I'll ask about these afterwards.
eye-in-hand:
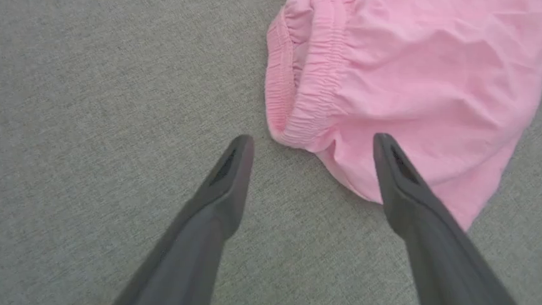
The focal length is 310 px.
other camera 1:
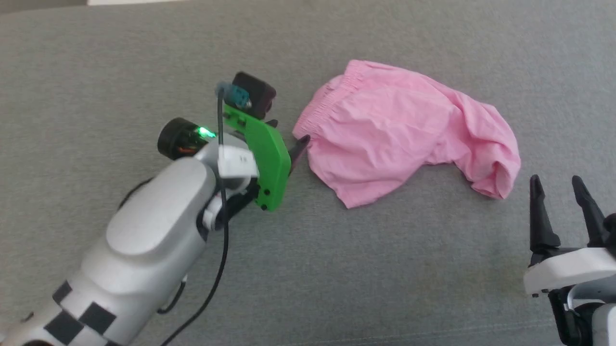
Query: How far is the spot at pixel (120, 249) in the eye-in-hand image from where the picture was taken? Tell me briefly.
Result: 16 cm or so.
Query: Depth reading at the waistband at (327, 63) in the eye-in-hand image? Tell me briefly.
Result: 15 cm.
